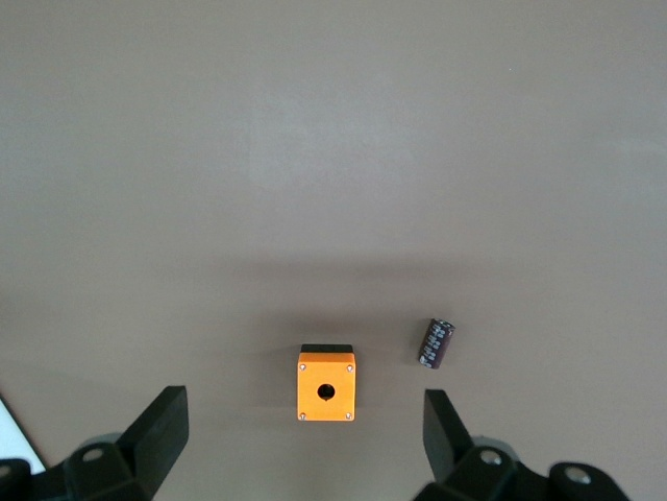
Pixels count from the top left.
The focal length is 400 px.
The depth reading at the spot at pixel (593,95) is 51.2 centimetres.
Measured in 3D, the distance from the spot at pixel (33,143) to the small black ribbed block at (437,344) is 58.6 centimetres.
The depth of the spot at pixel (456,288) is 54.8 centimetres.
